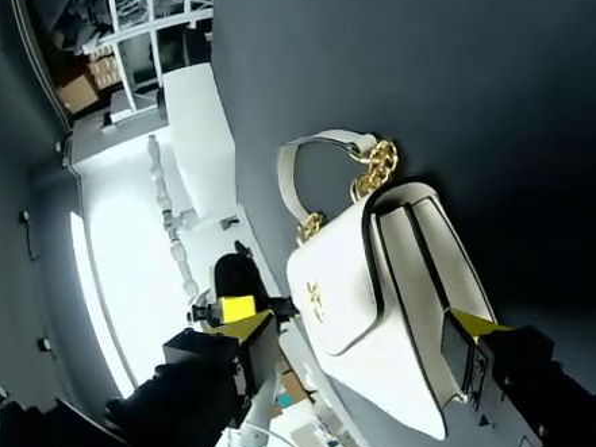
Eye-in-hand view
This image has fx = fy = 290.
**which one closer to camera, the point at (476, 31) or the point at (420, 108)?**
The point at (476, 31)

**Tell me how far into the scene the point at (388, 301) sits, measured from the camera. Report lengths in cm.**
11.7 centimeters

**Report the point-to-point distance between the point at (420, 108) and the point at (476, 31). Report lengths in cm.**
5.0 centimeters

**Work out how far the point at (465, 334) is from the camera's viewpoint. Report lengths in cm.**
8.0 centimeters

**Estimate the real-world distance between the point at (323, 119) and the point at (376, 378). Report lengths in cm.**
19.0 centimeters

